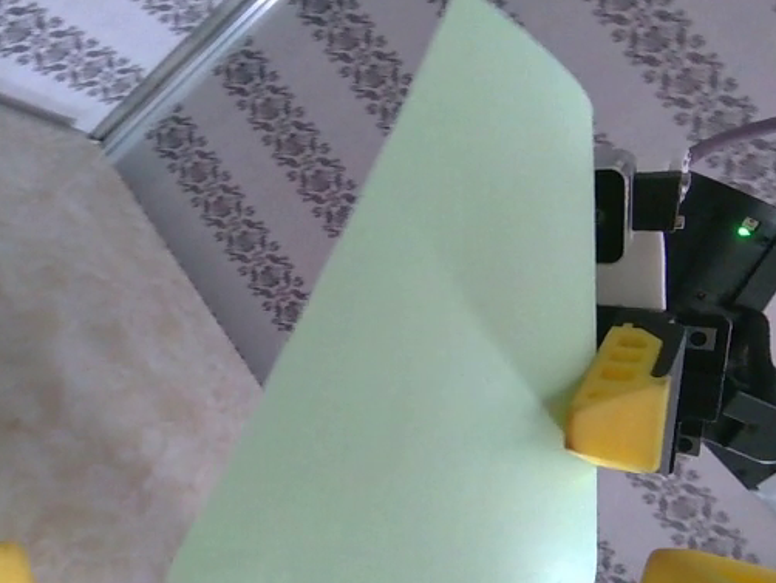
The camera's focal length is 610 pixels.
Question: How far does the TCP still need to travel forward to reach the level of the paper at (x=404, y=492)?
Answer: Roughly 6.9 centimetres.

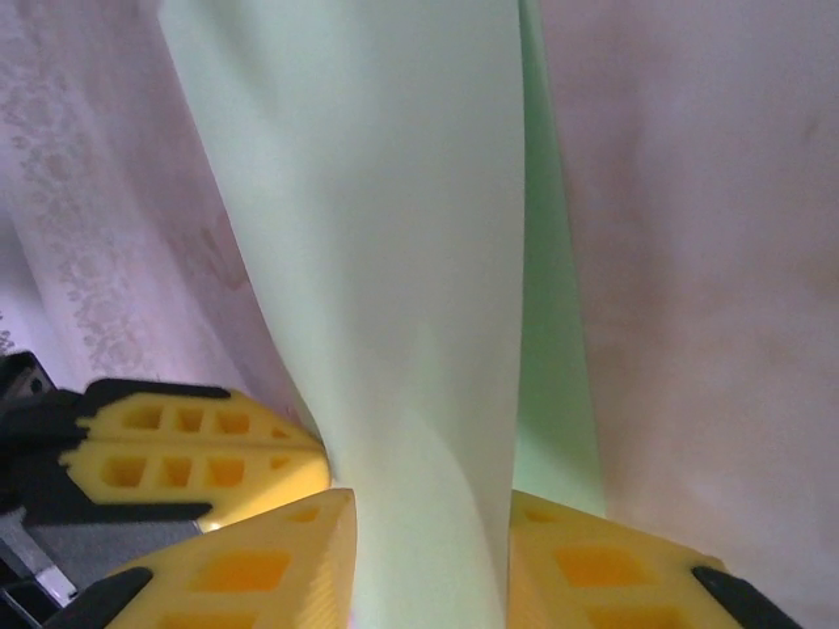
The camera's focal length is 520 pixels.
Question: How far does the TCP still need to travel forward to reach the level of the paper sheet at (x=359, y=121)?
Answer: Roughly 3.5 centimetres.

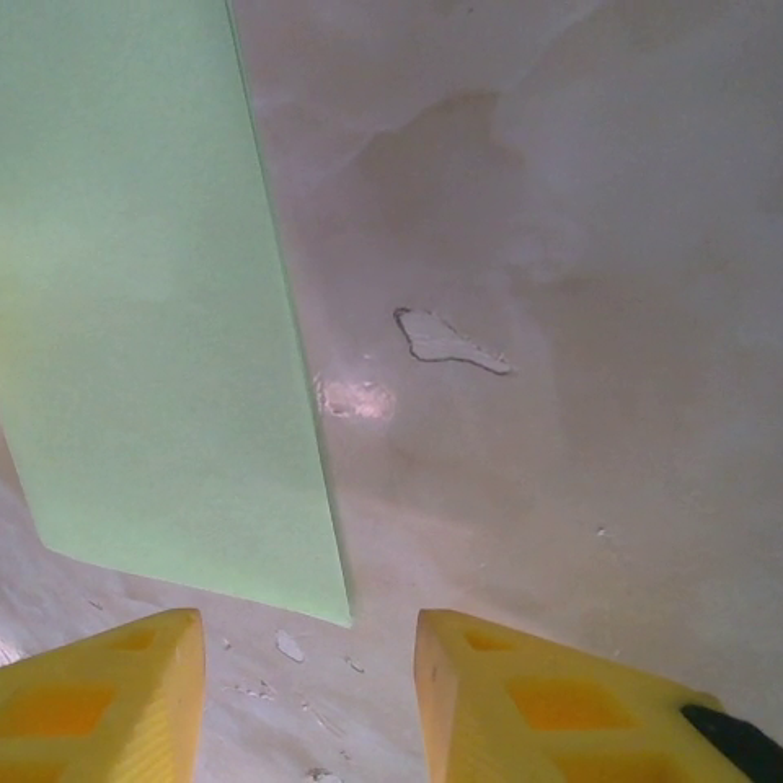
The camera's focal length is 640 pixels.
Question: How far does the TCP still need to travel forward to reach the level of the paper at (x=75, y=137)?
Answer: Roughly 5.1 centimetres.

